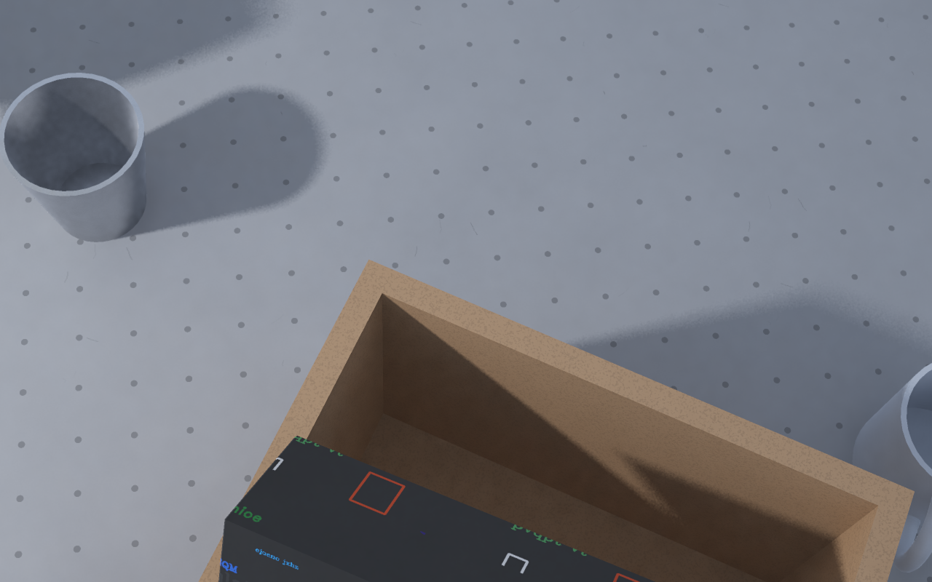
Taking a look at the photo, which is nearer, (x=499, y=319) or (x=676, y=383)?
(x=499, y=319)

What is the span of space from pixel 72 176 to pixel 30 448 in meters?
0.170

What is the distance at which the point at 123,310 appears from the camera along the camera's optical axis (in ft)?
2.518

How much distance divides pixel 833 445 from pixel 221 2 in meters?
0.472

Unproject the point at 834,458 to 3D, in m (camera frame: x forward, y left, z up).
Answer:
(0.574, -0.160, -0.073)

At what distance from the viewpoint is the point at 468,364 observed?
626mm

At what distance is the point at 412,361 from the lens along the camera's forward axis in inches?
25.79

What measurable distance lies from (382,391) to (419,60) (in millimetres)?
245

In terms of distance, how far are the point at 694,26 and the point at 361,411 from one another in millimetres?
370

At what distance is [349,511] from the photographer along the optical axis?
50.9 centimetres

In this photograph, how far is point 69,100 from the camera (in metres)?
0.752

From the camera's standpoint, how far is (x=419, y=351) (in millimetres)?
638

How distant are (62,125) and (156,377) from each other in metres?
0.157

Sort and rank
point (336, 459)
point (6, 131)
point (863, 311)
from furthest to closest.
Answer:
1. point (863, 311)
2. point (6, 131)
3. point (336, 459)

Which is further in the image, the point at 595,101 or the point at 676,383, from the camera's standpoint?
the point at 595,101

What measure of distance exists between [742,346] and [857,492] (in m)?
0.217

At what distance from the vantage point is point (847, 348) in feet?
2.565

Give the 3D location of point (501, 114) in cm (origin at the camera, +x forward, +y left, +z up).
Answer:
(83.5, -2.2, 11.2)

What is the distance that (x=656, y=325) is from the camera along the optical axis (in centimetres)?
78.1

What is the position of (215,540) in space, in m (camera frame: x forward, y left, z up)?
(0.715, 0.136, -0.135)

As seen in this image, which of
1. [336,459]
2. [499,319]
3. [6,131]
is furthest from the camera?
[6,131]

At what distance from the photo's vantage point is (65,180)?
79.5 centimetres

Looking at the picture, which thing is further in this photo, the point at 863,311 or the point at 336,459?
the point at 863,311
